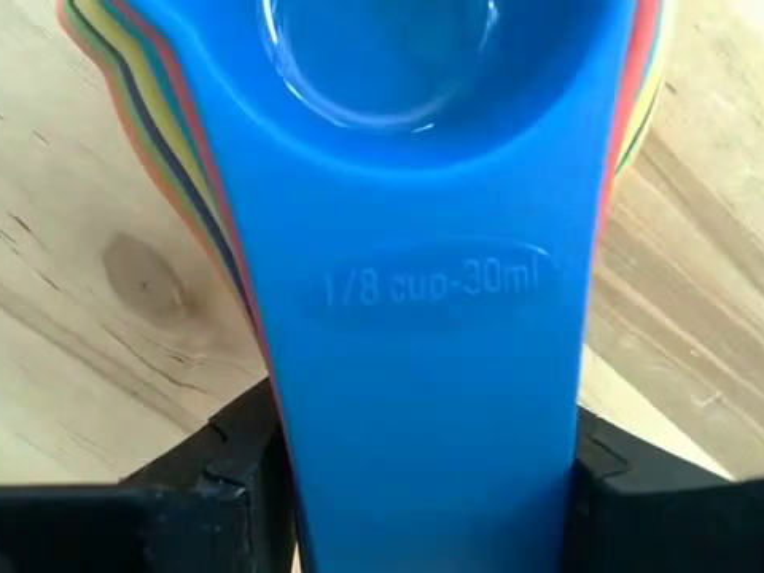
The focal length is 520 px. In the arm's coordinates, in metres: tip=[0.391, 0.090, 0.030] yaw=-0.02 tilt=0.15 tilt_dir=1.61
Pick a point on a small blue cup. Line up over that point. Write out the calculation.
Small blue cup: at (422, 190)
Spot straight below the gripper: (393, 374)
Error right in the image: about -0.002 m
Error up in the image: about 0.040 m
Image right, in the arm's axes = (cos(yaw), sin(yaw)) = (cos(-0.02), sin(-0.02)) = (1.000, -0.020)
Image up, in the arm's axes = (-sin(yaw), cos(yaw)) = (0.020, 1.000)
Move = error right * image right + error up * image up = -0.002 * (1.000, -0.020) + 0.040 * (0.020, 1.000) = (-0.001, 0.040) m
New position = tip + move = (0.391, 0.090) + (-0.001, 0.040) = (0.390, 0.130) m
Length of the move = sqrt((-0.001)^2 + 0.040^2) = 0.040 m
Lined up before the move (within 0.02 m)? 0.040 >= 0.02, so no
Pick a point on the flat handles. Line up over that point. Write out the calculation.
Flat handles: at (430, 416)
Spot straight below the gripper: (393, 374)
Error right in the image: about 0.000 m
Error up in the image: about 0.013 m (measured parallel to the ground, though from here the point appears below the landing spot)
Image right, in the arm's axes = (cos(yaw), sin(yaw)) = (cos(-0.02), sin(-0.02)) = (1.000, -0.020)
Image up, in the arm's axes = (-sin(yaw), cos(yaw)) = (0.020, 1.000)
Move = error right * image right + error up * image up = 0.000 * (1.000, -0.020) + 0.013 * (0.020, 1.000) = (0.000, 0.013) m
New position = tip + move = (0.391, 0.090) + (0.000, 0.013) = (0.391, 0.103) m
Length of the move = sqrt(0.000^2 + 0.013^2) = 0.013 m
Lined up before the move (within 0.02 m)? 0.013 < 0.02, so yes
